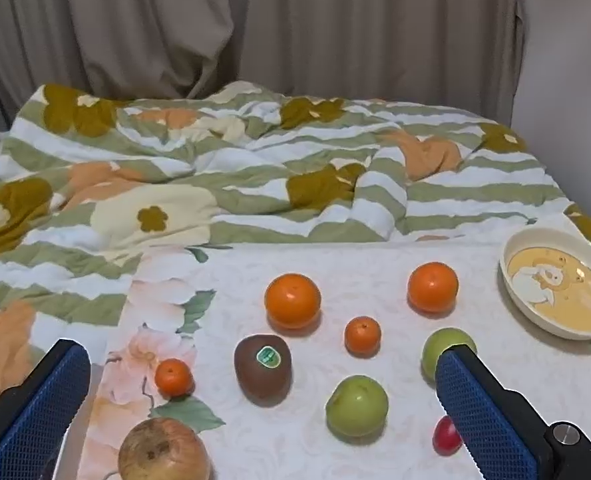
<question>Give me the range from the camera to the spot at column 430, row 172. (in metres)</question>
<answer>around 1.036 metres</answer>
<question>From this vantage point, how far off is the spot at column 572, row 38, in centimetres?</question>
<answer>around 95.6 centimetres</answer>
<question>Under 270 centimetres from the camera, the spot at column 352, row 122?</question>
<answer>yes</answer>
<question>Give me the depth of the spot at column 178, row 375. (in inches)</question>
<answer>around 13.6 inches</answer>
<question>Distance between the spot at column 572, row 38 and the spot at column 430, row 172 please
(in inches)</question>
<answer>around 27.4 inches</answer>
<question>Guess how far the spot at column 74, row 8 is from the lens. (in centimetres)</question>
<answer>around 111.2 centimetres</answer>
